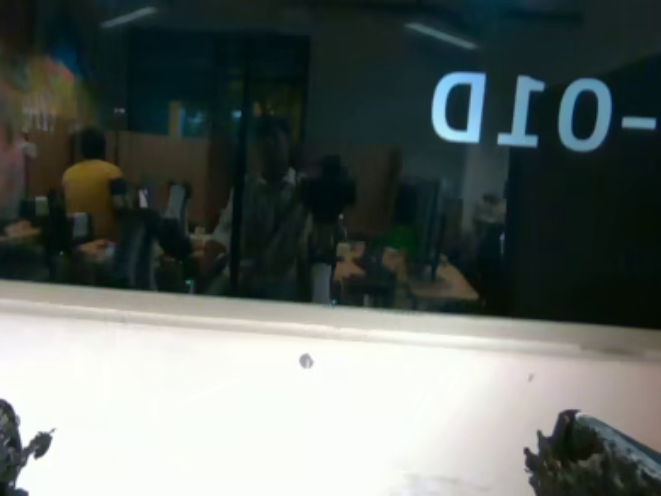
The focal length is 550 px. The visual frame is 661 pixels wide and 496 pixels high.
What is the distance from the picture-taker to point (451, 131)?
0.71 m

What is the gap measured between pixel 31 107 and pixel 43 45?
0.09 metres

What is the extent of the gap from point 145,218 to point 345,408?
1.190 ft

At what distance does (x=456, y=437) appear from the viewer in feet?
2.33

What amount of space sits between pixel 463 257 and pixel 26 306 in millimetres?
569

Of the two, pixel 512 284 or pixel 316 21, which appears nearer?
pixel 316 21

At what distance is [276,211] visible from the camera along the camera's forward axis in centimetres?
72.6

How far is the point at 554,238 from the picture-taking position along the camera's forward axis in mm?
728

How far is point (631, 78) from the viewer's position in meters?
0.70

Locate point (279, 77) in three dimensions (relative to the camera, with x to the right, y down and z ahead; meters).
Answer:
(-0.066, -0.220, 0.699)

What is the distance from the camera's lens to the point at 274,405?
0.70 m

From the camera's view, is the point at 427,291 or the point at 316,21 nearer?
the point at 316,21

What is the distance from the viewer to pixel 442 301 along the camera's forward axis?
74.3cm

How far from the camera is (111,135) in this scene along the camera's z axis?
71.3cm

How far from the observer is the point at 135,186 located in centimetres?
72.3

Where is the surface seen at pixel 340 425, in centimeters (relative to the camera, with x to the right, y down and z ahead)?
(1.1, 22.4, 70.6)

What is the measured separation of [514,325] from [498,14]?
392 millimetres

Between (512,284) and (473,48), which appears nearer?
(473,48)

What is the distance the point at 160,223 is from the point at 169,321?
13.7cm

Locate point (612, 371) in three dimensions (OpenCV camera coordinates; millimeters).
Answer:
(340, 149, 696)

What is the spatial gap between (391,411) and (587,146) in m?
0.41
